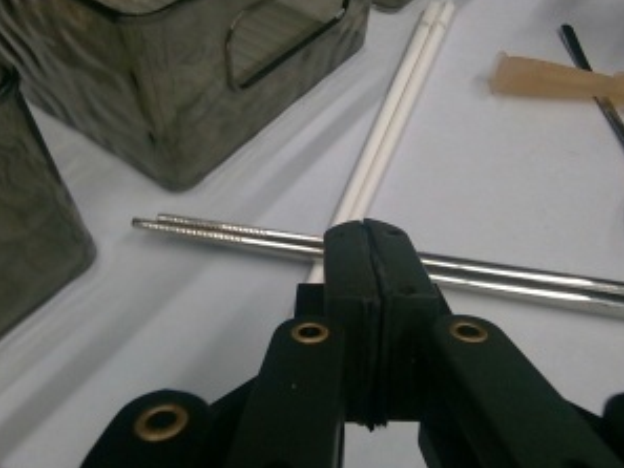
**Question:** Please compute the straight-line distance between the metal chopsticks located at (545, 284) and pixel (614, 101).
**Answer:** Roughly 5.3 inches in a straight line.

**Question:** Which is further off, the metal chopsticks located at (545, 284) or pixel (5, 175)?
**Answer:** the metal chopsticks located at (545, 284)

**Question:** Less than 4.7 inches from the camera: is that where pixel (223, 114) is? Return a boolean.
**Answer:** false

